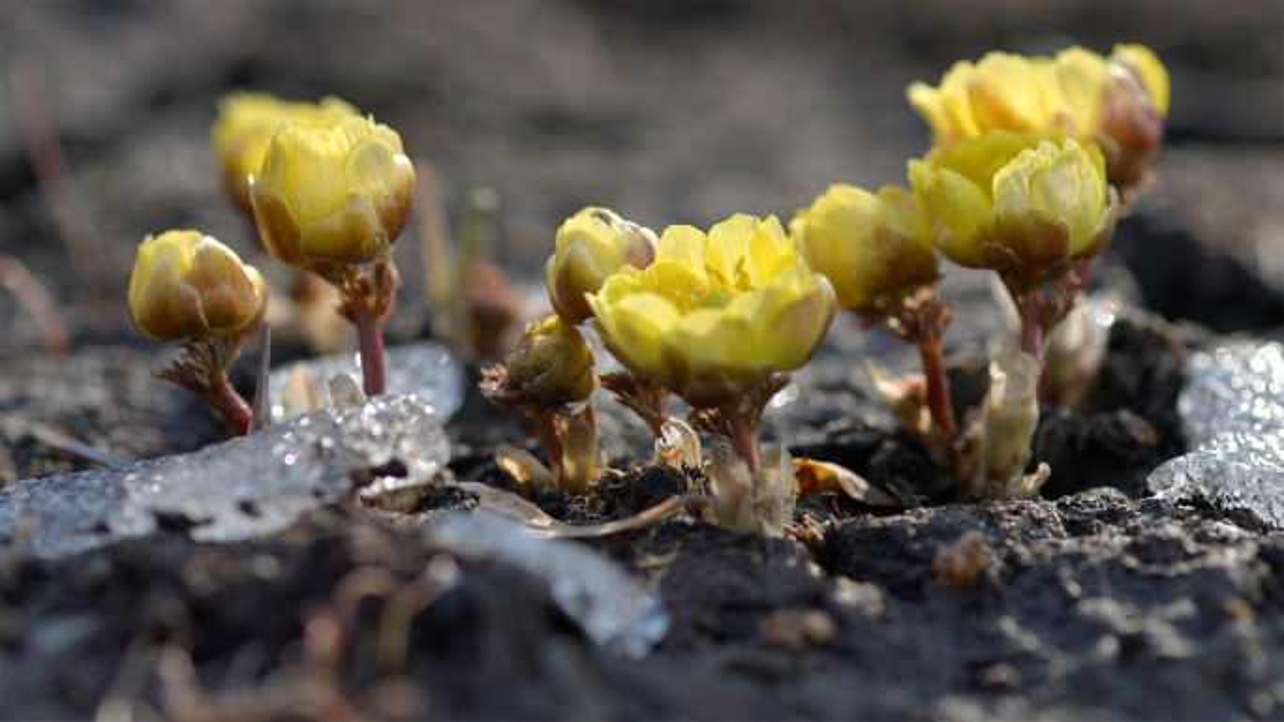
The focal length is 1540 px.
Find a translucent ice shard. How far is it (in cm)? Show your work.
Position in the image: (565, 578)
Edge pixels: (443, 518), (667, 631)
Span in pixels = √((667 − 443)² + (631 − 518)²) = 251 px
Real span ≈ 2.8 cm
Distance from the camera = focal length × real span ÷ span in pixels = 1540 × 2.8 ÷ 251 = 17.2 cm
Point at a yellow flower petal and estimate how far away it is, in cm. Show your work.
Position in the image: (1072, 195)
Edge pixels: (1061, 154), (1085, 246)
Span in pixels = √((1085 − 1061)² + (246 − 154)²) = 95 px
Real span ≈ 1.2 cm
Distance from the camera = focal length × real span ÷ span in pixels = 1540 × 1.2 ÷ 95 = 19.5 cm
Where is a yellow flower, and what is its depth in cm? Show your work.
Position in the image: (1057, 102)
Edge pixels: (907, 92), (1166, 109)
Span in pixels = √((1166 − 907)² + (109 − 92)²) = 260 px
Real span ≈ 3.8 cm
Distance from the camera = focal length × real span ÷ span in pixels = 1540 × 3.8 ÷ 260 = 22.5 cm
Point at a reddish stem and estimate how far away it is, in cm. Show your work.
Position in the image: (937, 387)
Edge pixels: (928, 340), (952, 447)
Span in pixels = √((952 − 928)² + (447 − 340)²) = 110 px
Real span ≈ 1.7 cm
Distance from the camera = focal length × real span ÷ span in pixels = 1540 × 1.7 ÷ 110 = 23.8 cm
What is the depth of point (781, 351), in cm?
18.2
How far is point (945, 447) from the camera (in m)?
0.233
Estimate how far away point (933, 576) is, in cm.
18.8
